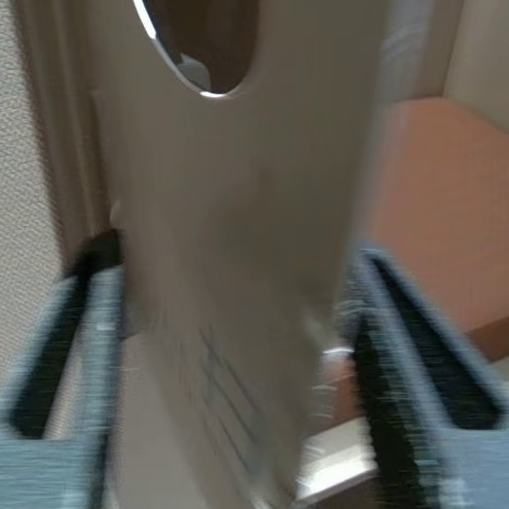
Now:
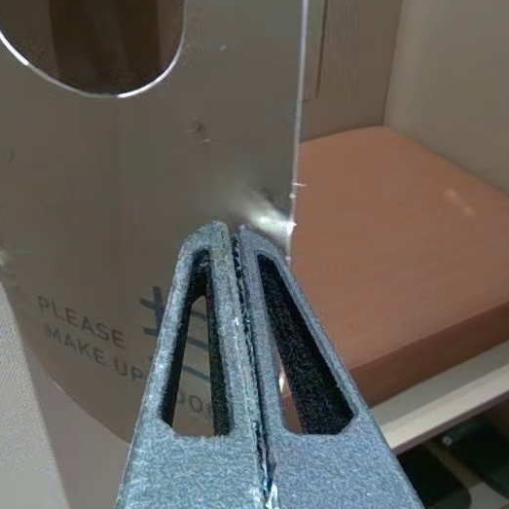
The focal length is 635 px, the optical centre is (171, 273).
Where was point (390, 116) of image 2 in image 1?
[451, 87]
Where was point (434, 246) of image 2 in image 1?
[496, 229]
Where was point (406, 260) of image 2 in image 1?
[466, 243]
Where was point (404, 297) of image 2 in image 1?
[463, 282]
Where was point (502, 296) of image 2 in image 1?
out of view
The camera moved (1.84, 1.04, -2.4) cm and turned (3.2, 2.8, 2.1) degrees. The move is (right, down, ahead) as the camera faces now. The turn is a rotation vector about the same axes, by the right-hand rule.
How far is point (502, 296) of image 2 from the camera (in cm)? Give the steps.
In image 1: out of view, so can't triangulate
Depth by eye ≈ 72.5 cm
